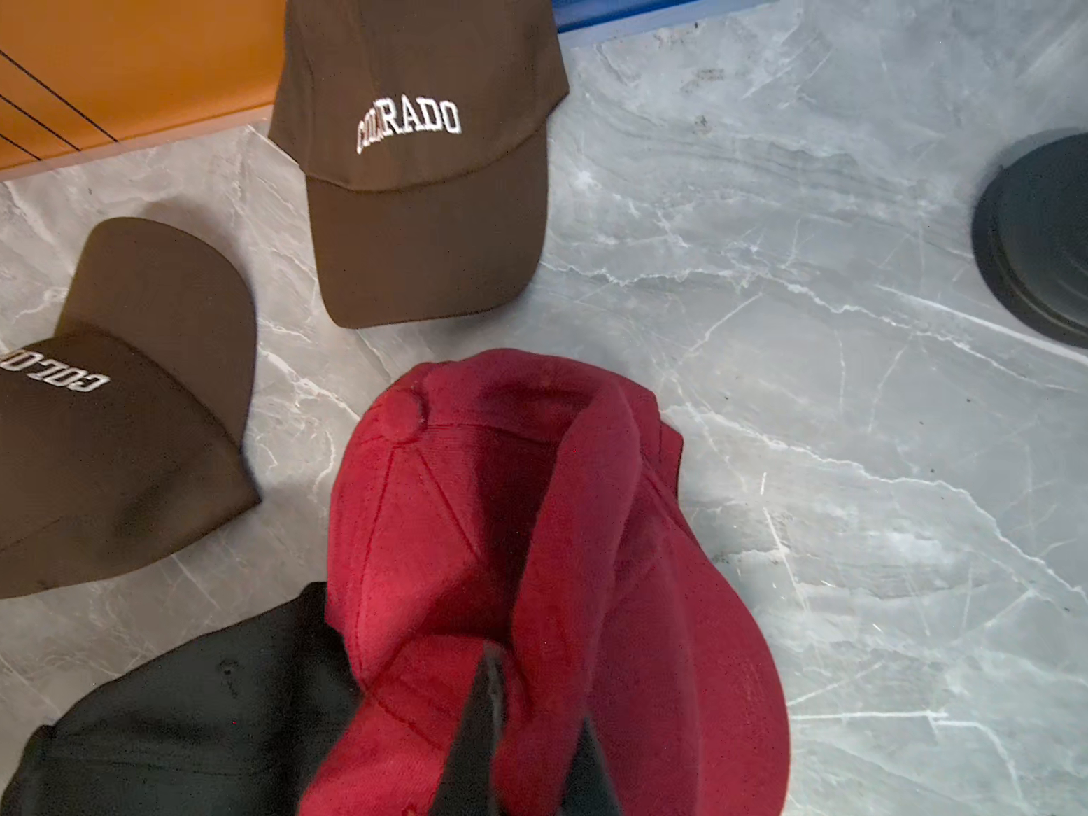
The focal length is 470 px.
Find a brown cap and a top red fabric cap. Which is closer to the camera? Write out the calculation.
Brown cap: at (420, 92), depth ~ 25.6 cm
Top red fabric cap: at (481, 465), depth ~ 14.4 cm
Comparison: 14.4 < 25.6
Closer to the camera: top red fabric cap
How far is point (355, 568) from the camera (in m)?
0.152
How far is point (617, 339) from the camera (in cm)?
28.7
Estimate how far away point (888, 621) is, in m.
0.240
